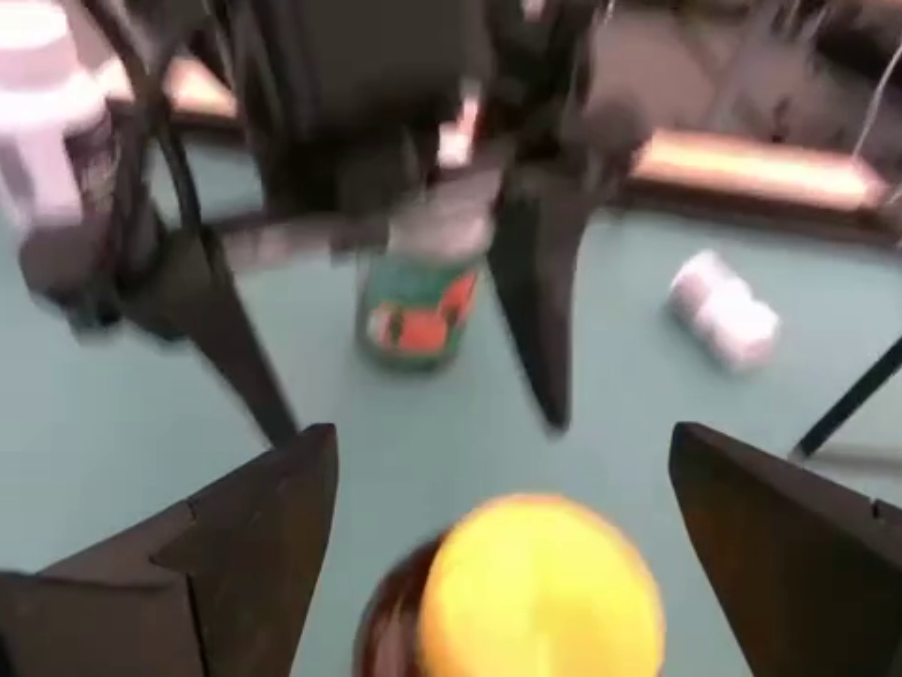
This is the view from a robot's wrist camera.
Prompt: From the camera's angle, does the round cap located at [10, 40] head right if it's pushed away from the yellow cap located at [540, 602]?
(a) no (b) yes
Response: a

Prompt: A vertical partition drawn in the image halfway between the white bottle located at [31, 104] and the yellow cap located at [540, 602] splits the picture in two. Which part holds the yellow cap located at [540, 602]: left or right?
(a) left (b) right
Response: b

Prompt: Sorting items by how far they are from the camera, closest first, does the yellow cap located at [540, 602] come after the white bottle located at [31, 104]?
(a) no (b) yes
Response: a

Prompt: In a Cartesian frame with y pointing up over the image, would subtracting the y of the yellow cap located at [540, 602] from the y of the white bottle located at [31, 104] give a positive or negative number?
(a) positive (b) negative
Response: a

Prompt: Stretching a string straight from the camera to each, which of the round cap located at [10, 40] or the yellow cap located at [540, 602] needs less string?
(a) the yellow cap (b) the round cap
Response: a

